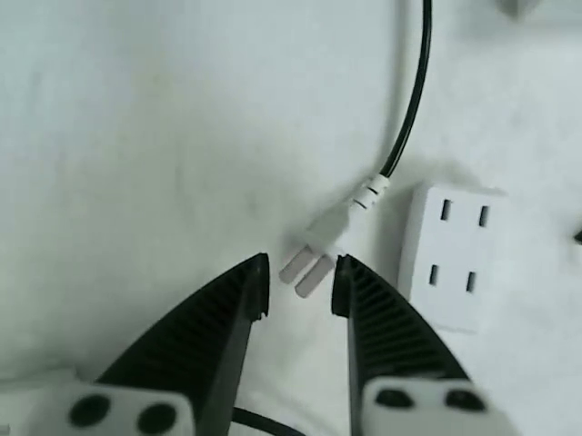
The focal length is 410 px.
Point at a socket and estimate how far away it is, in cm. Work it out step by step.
Position in the image: (450, 259)
Edge pixels: (402, 245), (488, 264)
Size in the image = √((488 − 402)² + (264 − 245)²) = 88 px
True size ≈ 2.9 cm
Depth = focal length × true size ÷ size in the image = 410 × 2.9 ÷ 88 = 13.5 cm
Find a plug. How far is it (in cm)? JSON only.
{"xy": [332, 226], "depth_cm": 16.4}
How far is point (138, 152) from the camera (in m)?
0.181
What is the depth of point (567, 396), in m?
0.151
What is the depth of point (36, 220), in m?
0.189
